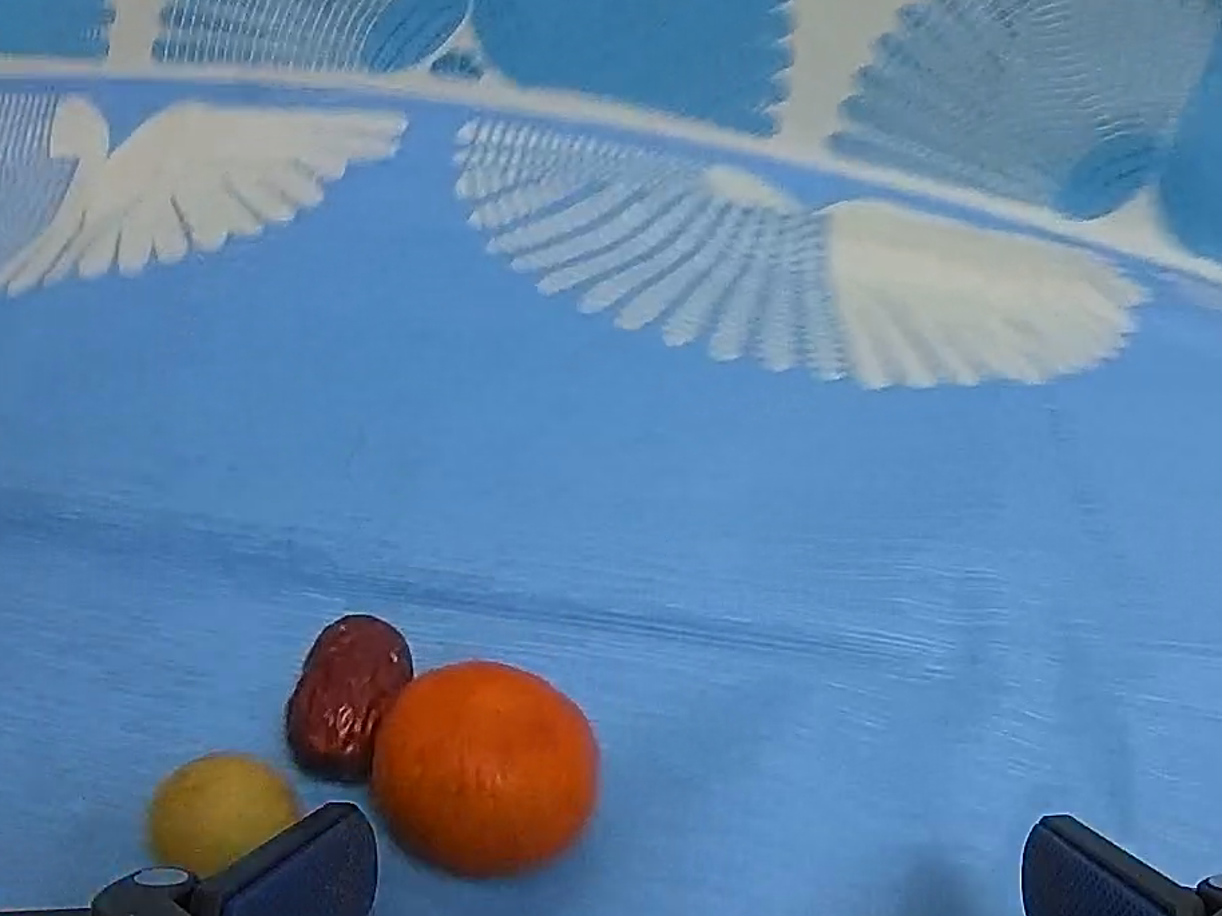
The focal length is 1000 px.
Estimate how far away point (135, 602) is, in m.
0.191
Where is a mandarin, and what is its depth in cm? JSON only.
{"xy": [481, 752], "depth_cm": 15.2}
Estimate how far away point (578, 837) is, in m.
0.167
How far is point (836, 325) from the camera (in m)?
0.309
